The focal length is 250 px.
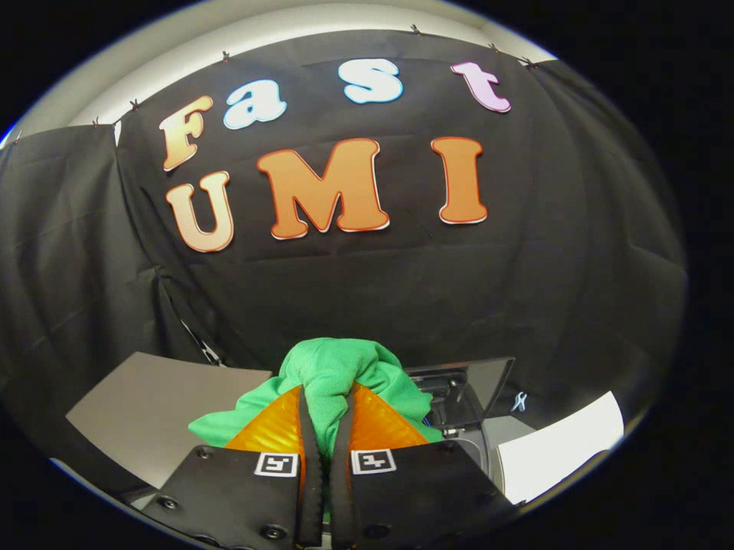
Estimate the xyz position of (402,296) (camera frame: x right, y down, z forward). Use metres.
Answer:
(0.124, 0.082, 0.856)

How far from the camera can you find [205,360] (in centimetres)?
106.1

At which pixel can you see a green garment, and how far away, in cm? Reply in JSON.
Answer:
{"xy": [339, 367], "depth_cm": 12.8}

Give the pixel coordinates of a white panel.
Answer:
(563,444)

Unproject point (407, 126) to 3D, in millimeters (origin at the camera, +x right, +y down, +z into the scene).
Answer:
(148, -522, 639)

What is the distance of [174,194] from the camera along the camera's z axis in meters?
0.76

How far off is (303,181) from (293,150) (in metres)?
0.13

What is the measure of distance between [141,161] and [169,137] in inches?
8.89

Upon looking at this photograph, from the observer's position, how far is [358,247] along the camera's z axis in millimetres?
799

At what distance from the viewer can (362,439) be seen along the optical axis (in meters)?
0.08

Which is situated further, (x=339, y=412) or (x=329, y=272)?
(x=329, y=272)

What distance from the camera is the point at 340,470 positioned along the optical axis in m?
0.06

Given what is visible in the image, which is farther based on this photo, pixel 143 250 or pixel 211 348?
pixel 211 348

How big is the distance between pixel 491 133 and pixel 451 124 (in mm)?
143

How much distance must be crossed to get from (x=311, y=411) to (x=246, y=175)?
0.86 metres

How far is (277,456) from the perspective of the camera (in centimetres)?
5.5

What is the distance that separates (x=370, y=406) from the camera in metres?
0.10

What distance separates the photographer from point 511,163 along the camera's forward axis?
648 millimetres

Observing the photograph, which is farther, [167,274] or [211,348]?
[211,348]
